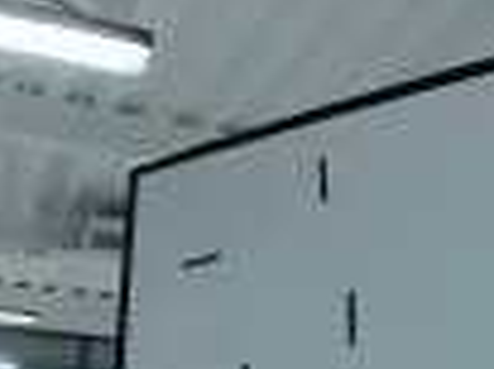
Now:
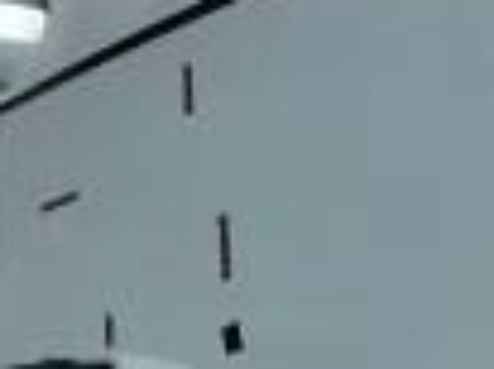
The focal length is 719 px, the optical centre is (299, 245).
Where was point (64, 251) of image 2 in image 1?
[203, 305]
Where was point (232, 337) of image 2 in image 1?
out of view
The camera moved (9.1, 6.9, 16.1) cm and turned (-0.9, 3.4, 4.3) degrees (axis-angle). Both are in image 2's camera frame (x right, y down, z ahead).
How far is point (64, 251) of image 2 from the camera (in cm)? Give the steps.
Same point in image 1: (203, 305)
Lens distortion: too large to triangulate
Depth by eye ≈ 81.7 cm
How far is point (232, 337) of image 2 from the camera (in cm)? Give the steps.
Same point in image 1: out of view, so can't triangulate
Depth by eye ≈ 67.7 cm
